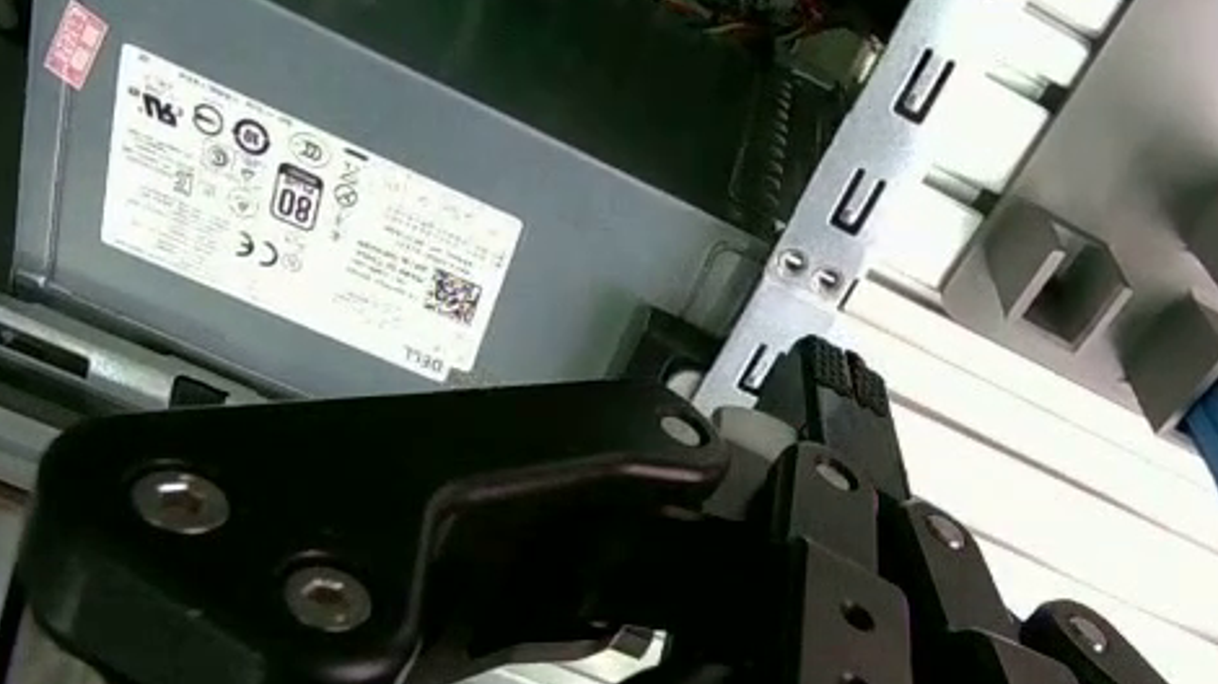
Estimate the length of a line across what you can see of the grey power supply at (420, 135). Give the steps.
Real span ≈ 13.9 cm
Edge pixels: (30, 108), (744, 158)
Apparent span = √((744 - 30)² + (158 - 108)²) = 716 px
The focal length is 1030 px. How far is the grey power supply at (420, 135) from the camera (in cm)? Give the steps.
Depth = focal length × real span / apparent span = 1030 × 13.9 / 716 = 20.0 cm
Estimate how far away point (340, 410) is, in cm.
9.1
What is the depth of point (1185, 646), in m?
0.459
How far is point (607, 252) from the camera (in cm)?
20.2
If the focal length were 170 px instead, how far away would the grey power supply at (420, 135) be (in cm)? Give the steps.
Depth = focal length × real span / apparent span = 170 × 13.9 / 716 = 3.3 cm
